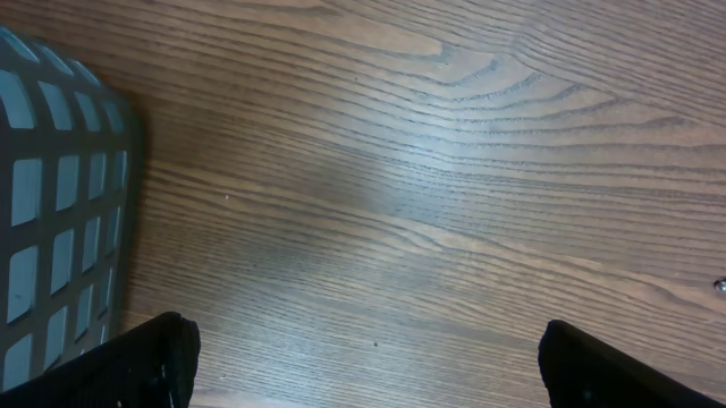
distance camera to the point at <605, 190>: 27 centimeters
further back: the point at <31, 31> or the point at <32, 179>: The point at <31, 31>
distance from the point at <559, 253> to the point at <31, 31>: 39 centimeters
the point at <559, 253> distance to camera: 28 centimeters
lens-to-point at <601, 90> distance: 26 centimeters
camera-to-point at <681, 296> distance: 29 centimeters
depth to the point at <179, 270>: 26 centimeters
